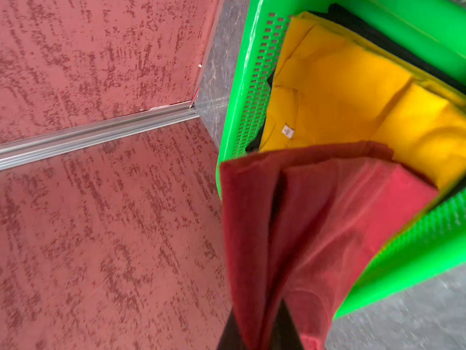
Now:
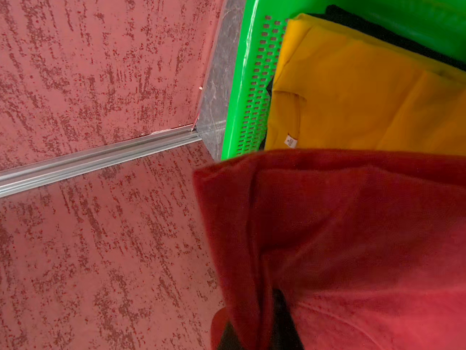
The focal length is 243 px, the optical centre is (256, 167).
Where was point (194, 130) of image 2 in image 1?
[192, 107]
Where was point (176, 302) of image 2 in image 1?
[175, 270]
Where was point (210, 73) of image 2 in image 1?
[210, 52]
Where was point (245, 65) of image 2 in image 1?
[247, 59]
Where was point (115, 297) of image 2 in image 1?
[119, 264]
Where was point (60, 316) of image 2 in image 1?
[69, 280]
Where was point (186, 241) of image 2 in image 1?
[184, 215]
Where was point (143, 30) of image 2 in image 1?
[144, 7]
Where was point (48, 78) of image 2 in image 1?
[48, 55]
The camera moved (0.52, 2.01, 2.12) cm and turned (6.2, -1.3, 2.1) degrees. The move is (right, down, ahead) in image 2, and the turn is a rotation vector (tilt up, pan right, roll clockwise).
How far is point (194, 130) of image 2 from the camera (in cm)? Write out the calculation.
Match in image 1: (192, 107)
Lens distortion: small, but non-square pixels can throw off triangulation
Depth by eye ≈ 69.4 cm
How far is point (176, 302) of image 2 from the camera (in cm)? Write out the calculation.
Match in image 1: (175, 270)
Lens distortion: small, but non-square pixels can throw off triangulation
Depth by eye ≈ 49.3 cm
